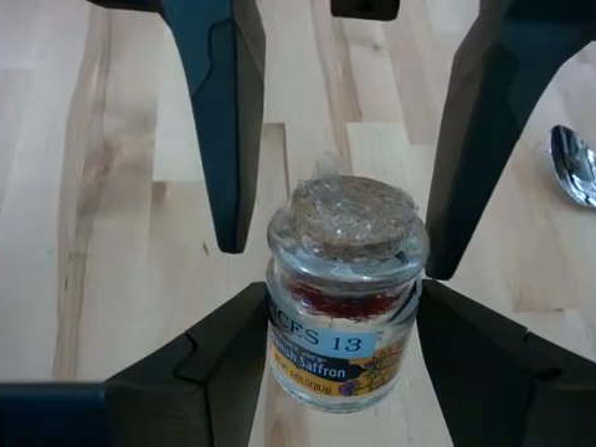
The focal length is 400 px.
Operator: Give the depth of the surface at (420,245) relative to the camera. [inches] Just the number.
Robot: 3.5
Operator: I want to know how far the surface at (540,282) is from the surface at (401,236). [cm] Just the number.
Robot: 21.1
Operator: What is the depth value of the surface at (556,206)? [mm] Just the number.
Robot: 274
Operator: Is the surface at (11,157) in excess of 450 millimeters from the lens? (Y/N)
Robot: N
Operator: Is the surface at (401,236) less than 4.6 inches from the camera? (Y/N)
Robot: Y
